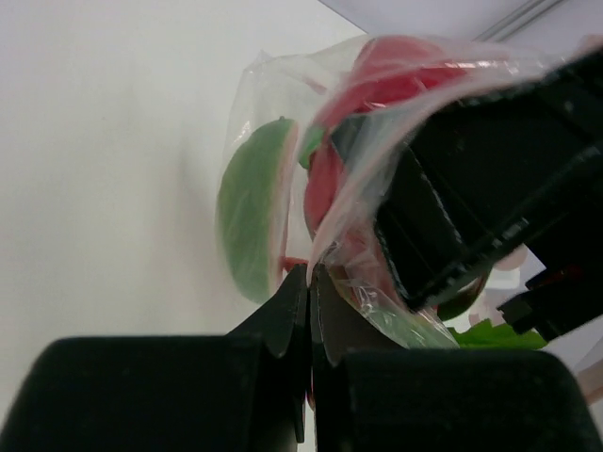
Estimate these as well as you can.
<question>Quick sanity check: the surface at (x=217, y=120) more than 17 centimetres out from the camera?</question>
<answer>yes</answer>
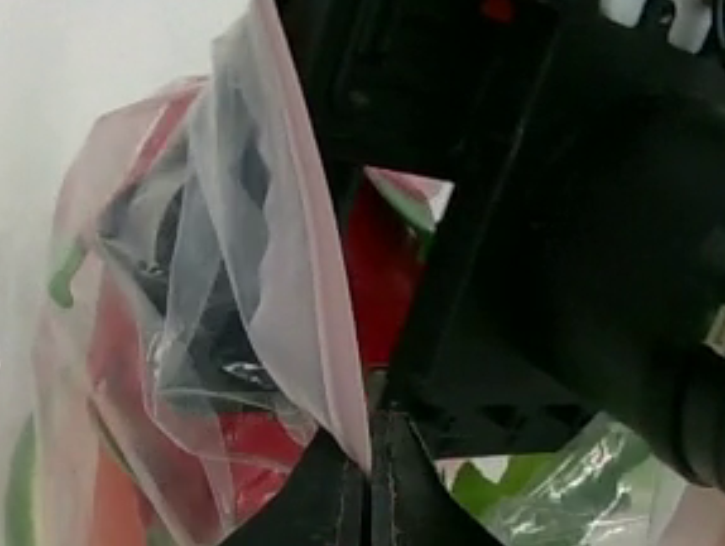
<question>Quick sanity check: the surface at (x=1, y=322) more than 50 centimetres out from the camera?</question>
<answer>no</answer>
